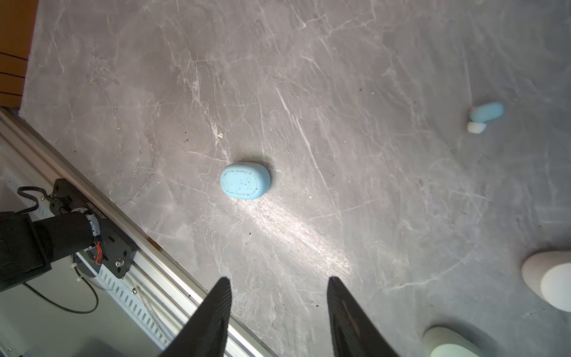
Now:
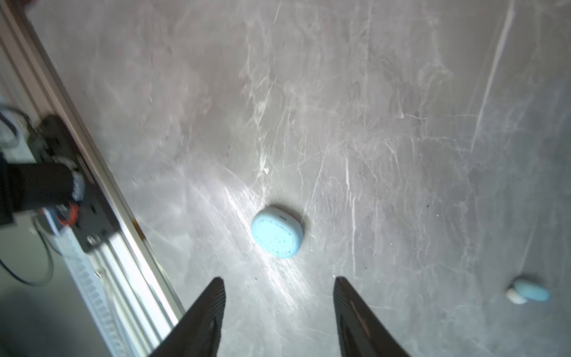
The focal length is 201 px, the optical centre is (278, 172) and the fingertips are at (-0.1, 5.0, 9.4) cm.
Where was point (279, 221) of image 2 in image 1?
[238, 167]
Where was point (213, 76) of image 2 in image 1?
[153, 83]
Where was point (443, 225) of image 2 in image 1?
[381, 99]
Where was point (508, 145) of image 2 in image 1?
out of view
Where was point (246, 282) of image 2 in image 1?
[243, 241]
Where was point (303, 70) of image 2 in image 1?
[214, 37]
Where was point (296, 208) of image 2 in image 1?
[255, 154]
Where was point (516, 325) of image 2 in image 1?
[493, 156]
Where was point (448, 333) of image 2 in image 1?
[433, 197]
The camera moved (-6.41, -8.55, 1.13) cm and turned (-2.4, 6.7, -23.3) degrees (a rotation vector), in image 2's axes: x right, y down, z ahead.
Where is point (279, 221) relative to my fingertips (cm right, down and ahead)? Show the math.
Same point in image 1: (238, 167)
Lens distortion: small
Corrected for the turn = (238, 167) rotated by (2.4, -6.7, 23.3) degrees = (221, 138)
Shift in y = 138 − 221 = -83 px
Pixels from centre = 138 − 172 = -34 px
Depth = (focal length × move down − pixels from centre × move ahead) ÷ shift = (201 × (-8.55) − (-34) × 1.13) ÷ (-83) = (-1718.55 − (-38.42)) ÷ (-83) = -1680.13 ÷ (-83) = 20.2 cm
Right of the camera ≈ 0.0 cm
Down from the camera ≈ 4.6 cm
Offset = (right, down, depth) − fingertips = (0.0, 4.6, 20.2) − (-0.1, 5.0, 9.4) = (0.1, -0.4, 10.8) cm
Between the fingers? no
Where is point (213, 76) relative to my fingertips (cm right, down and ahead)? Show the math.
Same point in image 1: (153, 83)
Lens distortion: small
Corrected for the turn = (153, 83) rotated by (2.4, -6.7, 23.3) degrees = (168, 14)
Shift in y = 14 − 76 = -62 px
Pixels from centre = 14 − 172 = -158 px
Depth = (focal length × move down − pixels from centre × move ahead) ÷ shift = (201 × (-8.55) − (-158) × 1.13) ÷ (-62) = (-1718.55 − (-178.54)) ÷ (-62) = -1540.01 ÷ (-62) = 24.8 cm
Right of the camera ≈ -8.1 cm
Down from the camera ≈ -11.1 cm
Offset = (right, down, depth) − fingertips = (-8.1, -11.1, 24.8) − (-0.1, 5.0, 9.4) = (-8.0, -16.1, 15.4) cm
Between the fingers? no
